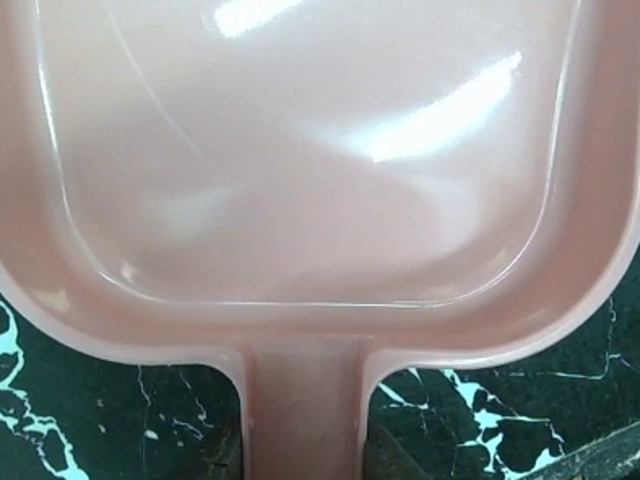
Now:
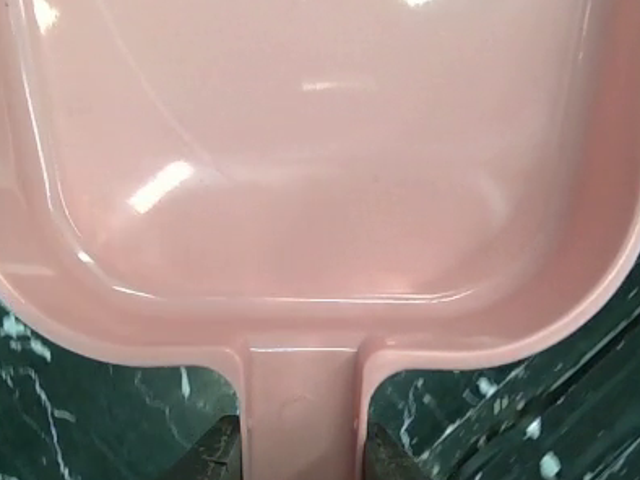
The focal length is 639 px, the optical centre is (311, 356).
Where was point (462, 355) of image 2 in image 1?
moved
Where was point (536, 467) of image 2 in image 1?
out of view
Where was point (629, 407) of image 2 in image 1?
out of view
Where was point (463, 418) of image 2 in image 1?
out of view
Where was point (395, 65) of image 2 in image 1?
out of view
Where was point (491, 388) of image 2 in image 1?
out of view
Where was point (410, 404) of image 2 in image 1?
out of view
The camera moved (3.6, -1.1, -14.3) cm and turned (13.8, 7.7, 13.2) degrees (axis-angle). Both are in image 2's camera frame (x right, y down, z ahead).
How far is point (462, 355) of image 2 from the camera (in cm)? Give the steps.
Same point in image 1: it moved, so can't triangulate
Depth ≈ 12.8 cm
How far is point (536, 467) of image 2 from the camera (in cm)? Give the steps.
Same point in image 1: out of view, so can't triangulate
Depth ≈ 39.9 cm
